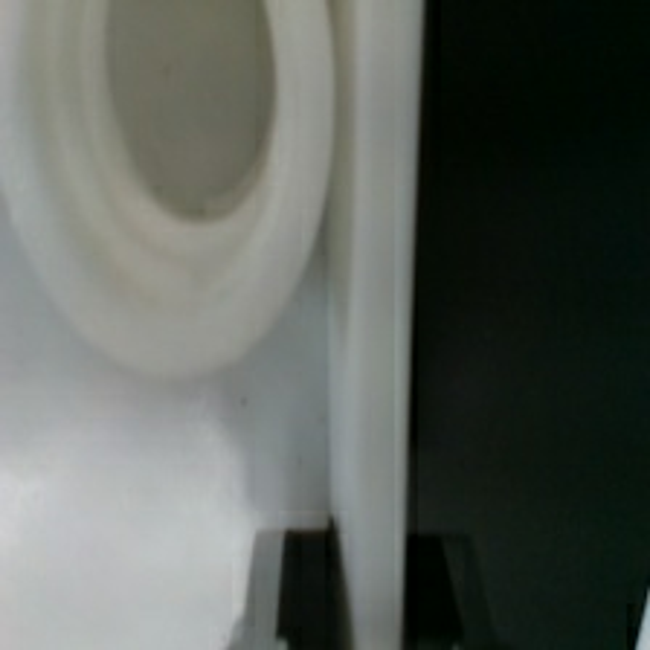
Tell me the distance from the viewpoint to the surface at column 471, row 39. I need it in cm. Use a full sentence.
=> The z-distance from the camera to the surface at column 471, row 39 is 9.0 cm.
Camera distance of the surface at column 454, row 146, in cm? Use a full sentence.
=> The depth of the surface at column 454, row 146 is 9.3 cm.
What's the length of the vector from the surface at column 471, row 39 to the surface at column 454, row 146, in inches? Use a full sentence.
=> The straight-line distance between the surface at column 471, row 39 and the surface at column 454, row 146 is 0.5 in.
